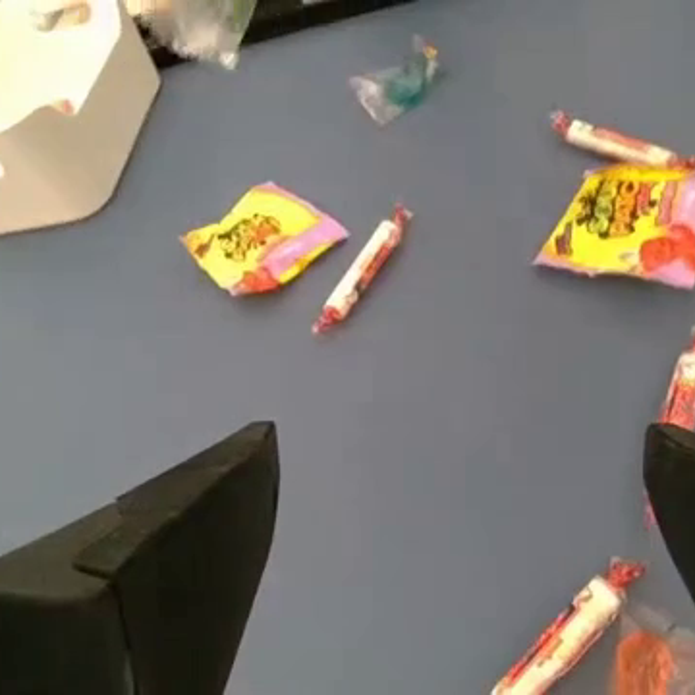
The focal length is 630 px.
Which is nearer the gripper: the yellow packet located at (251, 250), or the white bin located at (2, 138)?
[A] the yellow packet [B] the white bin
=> [A]
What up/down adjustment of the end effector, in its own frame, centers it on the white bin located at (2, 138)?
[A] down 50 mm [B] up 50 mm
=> [B]
